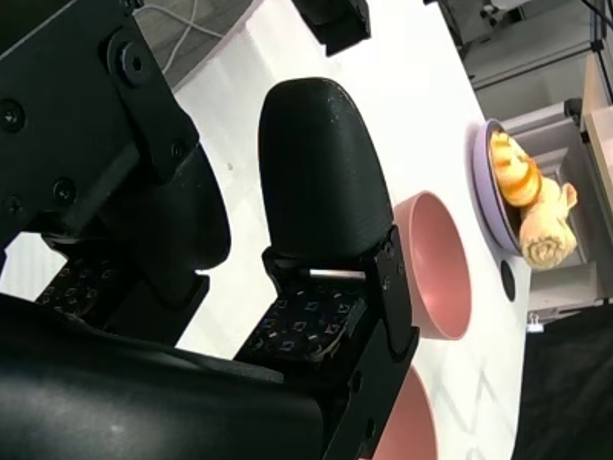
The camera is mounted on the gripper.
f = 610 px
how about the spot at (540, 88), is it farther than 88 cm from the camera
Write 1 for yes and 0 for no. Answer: 1
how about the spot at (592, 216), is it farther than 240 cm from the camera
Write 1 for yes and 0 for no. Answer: 0
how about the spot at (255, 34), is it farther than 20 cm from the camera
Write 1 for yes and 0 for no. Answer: 1
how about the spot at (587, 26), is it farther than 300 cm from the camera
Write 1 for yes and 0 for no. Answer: 0
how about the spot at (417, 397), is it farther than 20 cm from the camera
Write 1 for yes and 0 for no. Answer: 1
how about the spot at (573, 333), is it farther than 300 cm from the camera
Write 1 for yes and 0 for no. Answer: 0
